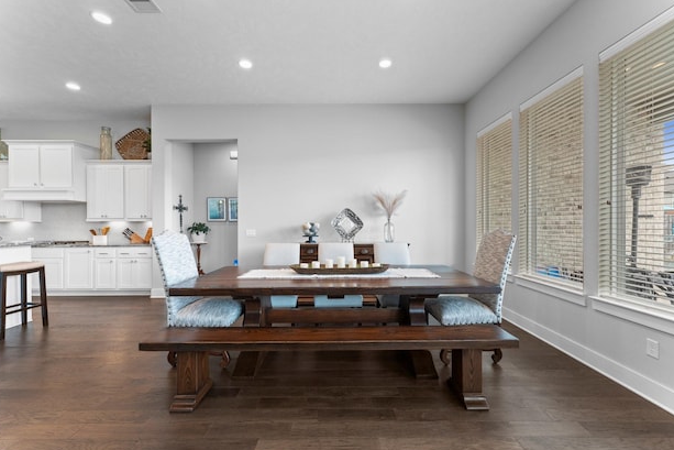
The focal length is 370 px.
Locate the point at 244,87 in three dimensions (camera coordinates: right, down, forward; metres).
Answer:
(-1.22, -1.82, 4.89)

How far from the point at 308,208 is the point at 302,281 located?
3052mm

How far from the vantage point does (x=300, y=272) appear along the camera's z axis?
2.96 meters

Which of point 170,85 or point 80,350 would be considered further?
point 170,85

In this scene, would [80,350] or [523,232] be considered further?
[523,232]

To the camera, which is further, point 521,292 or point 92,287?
point 92,287

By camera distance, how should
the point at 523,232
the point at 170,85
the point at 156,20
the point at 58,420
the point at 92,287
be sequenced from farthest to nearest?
the point at 92,287 → the point at 170,85 → the point at 523,232 → the point at 156,20 → the point at 58,420

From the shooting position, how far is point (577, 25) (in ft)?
9.93

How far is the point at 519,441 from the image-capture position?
1862mm

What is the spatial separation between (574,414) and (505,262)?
1027 millimetres

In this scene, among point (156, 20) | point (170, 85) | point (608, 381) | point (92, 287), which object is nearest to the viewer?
point (608, 381)

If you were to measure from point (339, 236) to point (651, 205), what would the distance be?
3.82 meters

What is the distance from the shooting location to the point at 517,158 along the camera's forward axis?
13.3 ft

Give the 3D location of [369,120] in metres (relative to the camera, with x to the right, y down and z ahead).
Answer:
(0.50, -1.59, 5.63)

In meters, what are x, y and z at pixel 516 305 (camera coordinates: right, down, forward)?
(1.97, 0.88, 4.10)

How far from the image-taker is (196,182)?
269 inches

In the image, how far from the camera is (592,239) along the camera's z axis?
2851 mm

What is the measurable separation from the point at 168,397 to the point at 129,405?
0.22 metres

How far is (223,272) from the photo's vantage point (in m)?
3.27

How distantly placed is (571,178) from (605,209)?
51 cm

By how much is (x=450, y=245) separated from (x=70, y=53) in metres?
5.31

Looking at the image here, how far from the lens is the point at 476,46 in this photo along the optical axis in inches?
149

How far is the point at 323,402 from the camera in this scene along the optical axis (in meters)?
2.27
